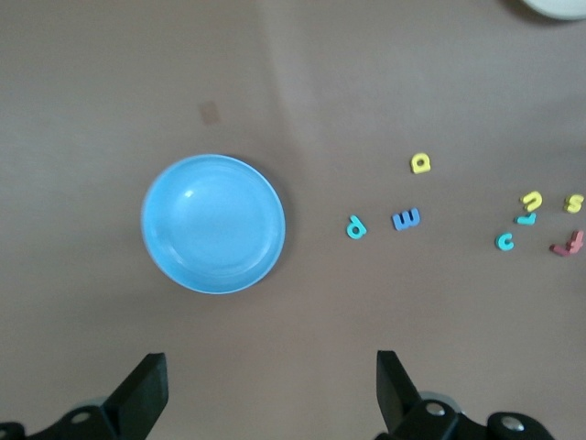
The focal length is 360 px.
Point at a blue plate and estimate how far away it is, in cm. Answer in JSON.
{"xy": [214, 217], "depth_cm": 50.9}
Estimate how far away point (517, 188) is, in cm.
50.7
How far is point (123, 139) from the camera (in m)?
0.490
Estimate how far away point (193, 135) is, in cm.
48.9
